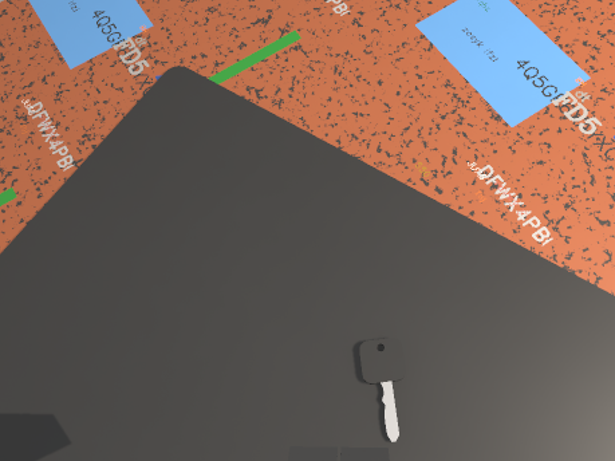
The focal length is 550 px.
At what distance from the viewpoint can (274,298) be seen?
29.8 centimetres

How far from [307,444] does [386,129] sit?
0.614 ft

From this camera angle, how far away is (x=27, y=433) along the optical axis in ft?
0.931

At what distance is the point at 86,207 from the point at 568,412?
288 millimetres

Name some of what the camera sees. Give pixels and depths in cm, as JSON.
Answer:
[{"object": "key", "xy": [385, 374], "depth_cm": 26.9}]

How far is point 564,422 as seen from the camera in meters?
0.251

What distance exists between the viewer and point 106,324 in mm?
304

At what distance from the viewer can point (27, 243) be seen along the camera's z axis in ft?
1.088

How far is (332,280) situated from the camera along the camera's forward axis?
0.298m

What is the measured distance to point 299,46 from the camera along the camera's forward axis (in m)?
0.371

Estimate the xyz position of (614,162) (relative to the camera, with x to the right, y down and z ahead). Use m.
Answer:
(0.176, -0.039, 0.308)

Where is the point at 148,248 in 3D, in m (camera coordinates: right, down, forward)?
(-0.090, 0.011, 0.320)

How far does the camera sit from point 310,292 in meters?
0.297
